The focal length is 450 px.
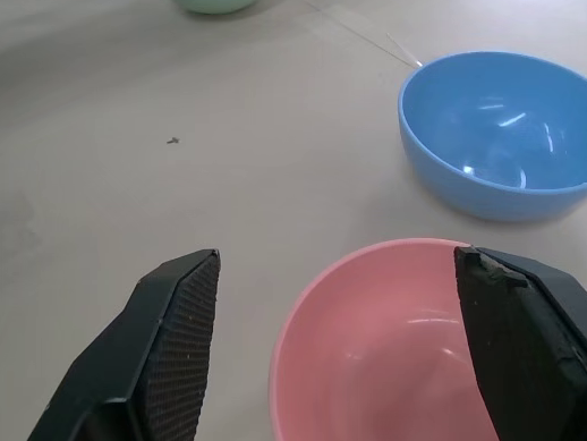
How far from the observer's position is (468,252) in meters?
0.095

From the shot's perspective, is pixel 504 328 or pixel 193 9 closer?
pixel 504 328

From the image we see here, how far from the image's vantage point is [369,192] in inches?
11.77

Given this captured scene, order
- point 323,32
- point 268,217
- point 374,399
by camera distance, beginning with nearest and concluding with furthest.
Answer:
point 374,399 < point 268,217 < point 323,32

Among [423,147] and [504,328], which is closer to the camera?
[504,328]

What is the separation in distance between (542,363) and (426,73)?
10.04 inches

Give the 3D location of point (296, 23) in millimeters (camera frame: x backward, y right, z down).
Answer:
(-437, 3, -195)

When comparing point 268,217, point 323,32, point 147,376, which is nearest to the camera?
point 147,376

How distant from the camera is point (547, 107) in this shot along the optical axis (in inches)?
11.78

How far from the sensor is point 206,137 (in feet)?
1.104

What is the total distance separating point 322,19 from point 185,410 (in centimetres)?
43.5

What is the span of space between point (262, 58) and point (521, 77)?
21.6cm

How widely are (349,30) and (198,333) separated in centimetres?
40.6

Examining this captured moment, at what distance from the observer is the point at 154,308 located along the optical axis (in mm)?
72

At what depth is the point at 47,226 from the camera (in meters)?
0.294

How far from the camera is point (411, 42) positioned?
412mm

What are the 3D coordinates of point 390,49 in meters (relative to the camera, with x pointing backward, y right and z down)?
(-0.406, 0.089, -0.157)

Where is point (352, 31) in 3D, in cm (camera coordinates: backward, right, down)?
(-42.6, 5.7, -18.2)

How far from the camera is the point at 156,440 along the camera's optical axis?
0.205 feet

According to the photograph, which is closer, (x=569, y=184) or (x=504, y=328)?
(x=504, y=328)

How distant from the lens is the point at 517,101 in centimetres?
30.8

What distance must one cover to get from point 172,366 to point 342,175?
0.826 feet

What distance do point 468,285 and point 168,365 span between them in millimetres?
63
